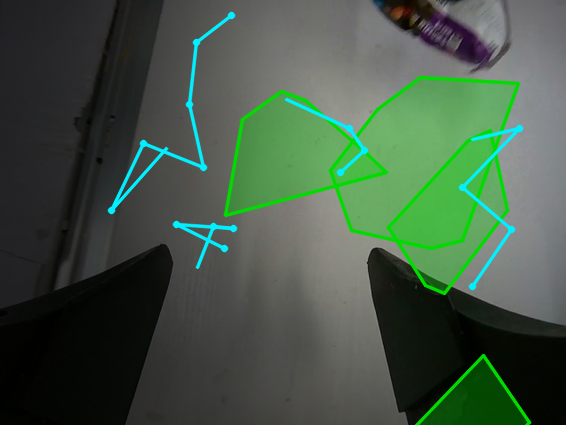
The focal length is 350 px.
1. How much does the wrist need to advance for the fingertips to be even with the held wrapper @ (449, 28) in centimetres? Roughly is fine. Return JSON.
{"result_cm": 16}
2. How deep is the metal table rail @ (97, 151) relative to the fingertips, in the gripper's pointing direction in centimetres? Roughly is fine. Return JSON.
{"result_cm": 15}
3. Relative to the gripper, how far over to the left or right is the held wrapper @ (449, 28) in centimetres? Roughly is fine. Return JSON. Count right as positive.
{"right_cm": 12}
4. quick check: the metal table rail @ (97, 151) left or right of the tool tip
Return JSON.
{"result": "left"}
